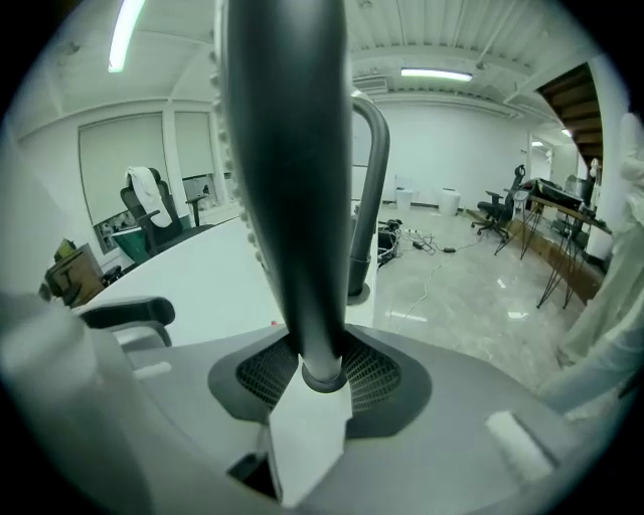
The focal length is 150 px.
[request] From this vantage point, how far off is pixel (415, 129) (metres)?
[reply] 2.44 m.
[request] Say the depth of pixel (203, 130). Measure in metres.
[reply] 2.14 m.
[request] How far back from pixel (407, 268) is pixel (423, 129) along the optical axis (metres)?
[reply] 1.19 m.
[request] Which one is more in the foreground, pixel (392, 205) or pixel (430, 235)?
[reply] Pixel (430, 235).
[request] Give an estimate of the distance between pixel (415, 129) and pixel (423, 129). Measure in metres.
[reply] 0.18 m.
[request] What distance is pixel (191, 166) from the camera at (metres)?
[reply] 2.22 m.
